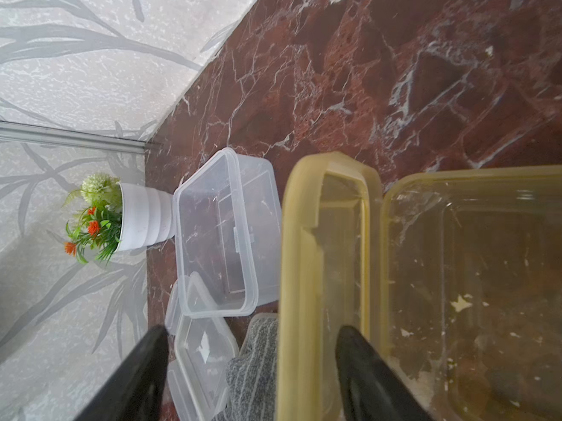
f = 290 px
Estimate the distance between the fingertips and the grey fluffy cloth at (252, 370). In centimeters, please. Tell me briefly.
About 23.6 cm straight-line.
